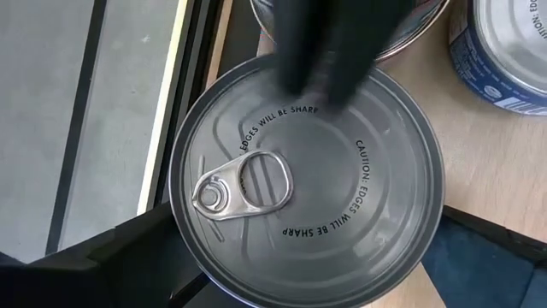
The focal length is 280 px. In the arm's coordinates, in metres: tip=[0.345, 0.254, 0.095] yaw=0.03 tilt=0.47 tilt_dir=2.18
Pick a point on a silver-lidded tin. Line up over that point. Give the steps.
Silver-lidded tin: at (321, 252)
Spot straight below the gripper: (301, 205)
Gap right in the image ≈ 0.011 m
Gap up in the image ≈ -0.011 m
Image right, in the arm's axes = (cos(yaw), sin(yaw)) = (cos(0.03), sin(0.03)) = (1.000, 0.030)
Image up, in the arm's axes = (-sin(yaw), cos(yaw)) = (-0.030, 1.000)
Move = gap right * image right + gap up * image up = 0.011 * (1.000, 0.030) + (-0.011) * (-0.030, 1.000) = (0.011, -0.011) m
Target = tip + move = (0.345, 0.254) + (0.011, -0.011) = (0.356, 0.243) m
Length of the move = sqrt(0.011^2 + (-0.011)^2) = 0.016 m
Lined up to begin with (within 0.02 m)? 0.016 < 0.02, so yes
